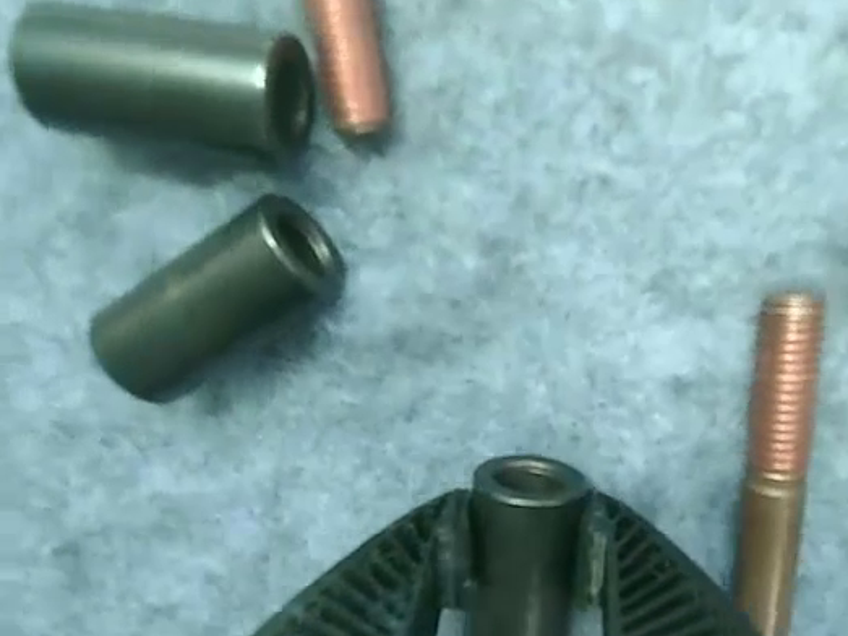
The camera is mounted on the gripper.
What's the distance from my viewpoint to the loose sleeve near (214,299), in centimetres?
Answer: Approximately 10.2 cm.
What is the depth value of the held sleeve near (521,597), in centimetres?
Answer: Approximately 11.2 cm.
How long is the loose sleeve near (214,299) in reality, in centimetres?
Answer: Approximately 3.7 cm.
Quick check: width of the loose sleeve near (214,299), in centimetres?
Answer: Approximately 1.4 cm.
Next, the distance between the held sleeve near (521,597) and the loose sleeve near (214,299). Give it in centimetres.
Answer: Approximately 6.2 cm.
